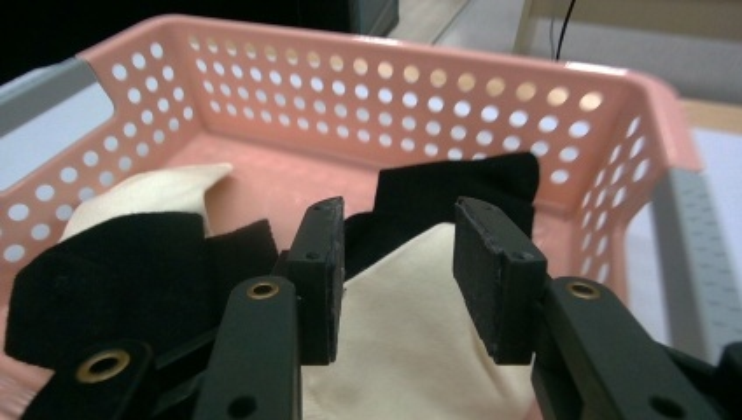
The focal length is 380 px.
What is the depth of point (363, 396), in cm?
13.5
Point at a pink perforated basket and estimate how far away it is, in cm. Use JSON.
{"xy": [307, 105], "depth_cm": 24.5}
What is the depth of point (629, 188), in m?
0.153
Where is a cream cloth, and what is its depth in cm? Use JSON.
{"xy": [413, 371], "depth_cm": 13.6}
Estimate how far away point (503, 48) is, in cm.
177.1
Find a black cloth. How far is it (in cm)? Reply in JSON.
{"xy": [135, 280], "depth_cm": 16.5}
